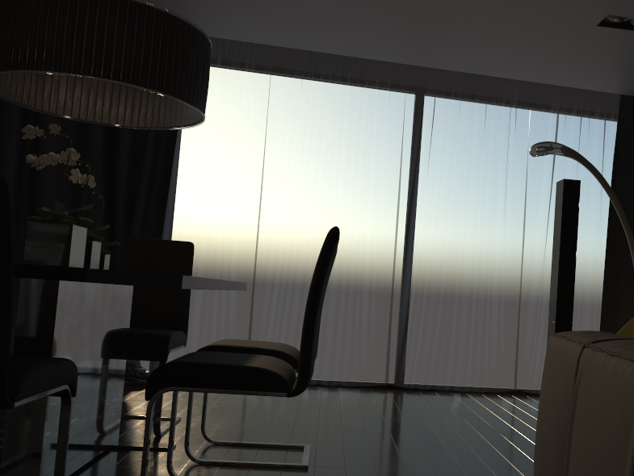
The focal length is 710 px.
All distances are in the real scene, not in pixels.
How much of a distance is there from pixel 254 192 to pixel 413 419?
7.45 ft

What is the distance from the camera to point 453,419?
4.40 meters

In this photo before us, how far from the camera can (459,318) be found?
5.78 m

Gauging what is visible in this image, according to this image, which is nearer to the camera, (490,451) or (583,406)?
(583,406)

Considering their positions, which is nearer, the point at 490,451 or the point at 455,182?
the point at 490,451

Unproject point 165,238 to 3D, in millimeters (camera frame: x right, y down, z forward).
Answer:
(-1131, 2, 5590)

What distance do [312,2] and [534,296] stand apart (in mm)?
2997

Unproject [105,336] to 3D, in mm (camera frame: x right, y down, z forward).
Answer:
(-843, 398, 3007)

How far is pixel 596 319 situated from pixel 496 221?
123cm

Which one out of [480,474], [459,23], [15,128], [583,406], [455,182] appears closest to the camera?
[583,406]

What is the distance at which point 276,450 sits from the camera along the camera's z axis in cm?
331

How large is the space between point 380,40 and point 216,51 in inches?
57.0

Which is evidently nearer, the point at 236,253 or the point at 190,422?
the point at 190,422

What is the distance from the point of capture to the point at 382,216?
226 inches

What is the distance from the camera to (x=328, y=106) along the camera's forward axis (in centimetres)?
579

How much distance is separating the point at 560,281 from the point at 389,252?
3019 mm

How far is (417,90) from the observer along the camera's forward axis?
5847 millimetres

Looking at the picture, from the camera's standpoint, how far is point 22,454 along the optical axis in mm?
2436

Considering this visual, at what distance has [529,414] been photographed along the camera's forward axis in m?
4.71

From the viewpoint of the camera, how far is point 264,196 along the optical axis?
568cm

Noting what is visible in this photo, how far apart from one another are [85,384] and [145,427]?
1.94ft

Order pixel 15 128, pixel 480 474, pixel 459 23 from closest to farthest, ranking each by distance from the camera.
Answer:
pixel 480 474 → pixel 459 23 → pixel 15 128

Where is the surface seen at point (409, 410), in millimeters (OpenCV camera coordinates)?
(612, 1145, 4667)
